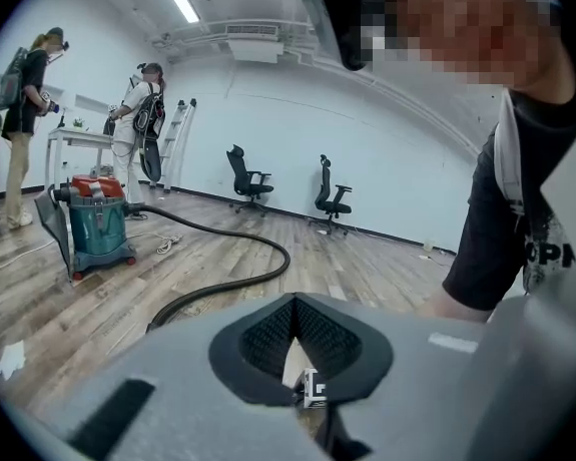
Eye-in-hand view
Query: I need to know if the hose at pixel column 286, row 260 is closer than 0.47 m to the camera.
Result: no
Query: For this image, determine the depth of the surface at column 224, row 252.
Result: I'd estimate 1.04 m.
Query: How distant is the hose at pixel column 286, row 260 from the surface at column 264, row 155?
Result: About 2.20 m apart.
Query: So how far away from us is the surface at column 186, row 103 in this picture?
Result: That's 2.22 m.
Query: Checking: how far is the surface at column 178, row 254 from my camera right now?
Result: The depth is 0.85 m.
